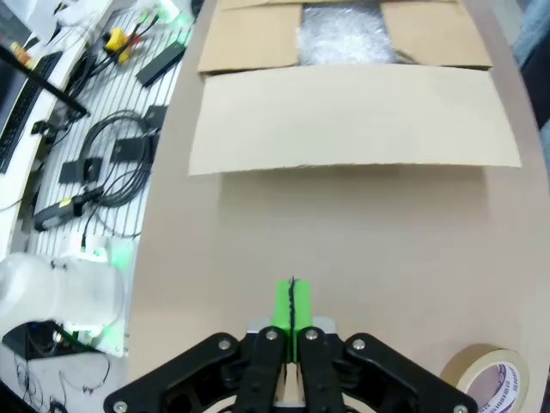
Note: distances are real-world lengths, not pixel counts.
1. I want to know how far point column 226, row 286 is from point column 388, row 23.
0.387 metres
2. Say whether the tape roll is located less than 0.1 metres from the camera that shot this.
no
